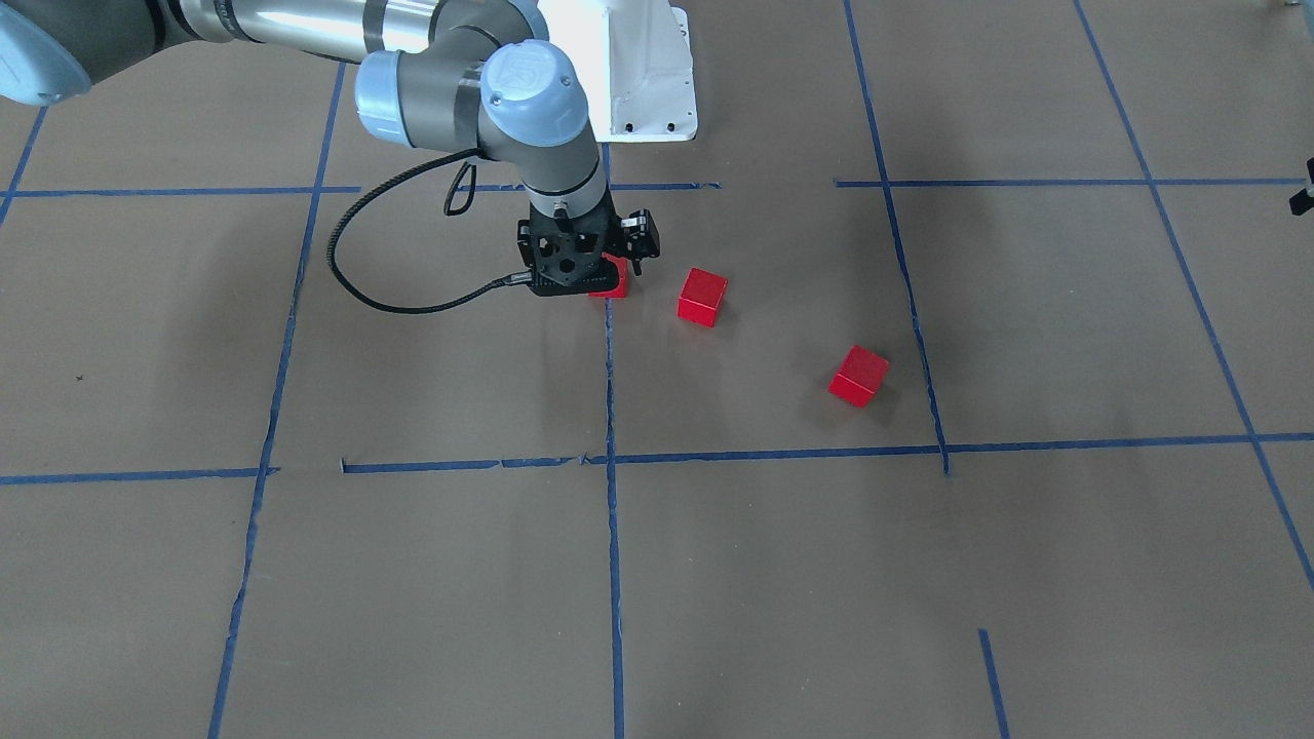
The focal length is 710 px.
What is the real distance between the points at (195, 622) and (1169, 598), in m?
1.062
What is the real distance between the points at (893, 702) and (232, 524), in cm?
74.1
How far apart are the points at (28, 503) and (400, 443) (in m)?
0.401
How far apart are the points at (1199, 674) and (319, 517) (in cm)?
97.5
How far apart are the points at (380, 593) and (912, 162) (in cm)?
90.5
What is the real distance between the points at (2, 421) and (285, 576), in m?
0.395
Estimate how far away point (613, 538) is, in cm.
79.8
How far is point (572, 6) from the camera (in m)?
0.919
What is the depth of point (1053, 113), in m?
1.087
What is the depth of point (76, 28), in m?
0.628
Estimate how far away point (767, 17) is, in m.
1.142
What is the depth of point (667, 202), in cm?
99.0
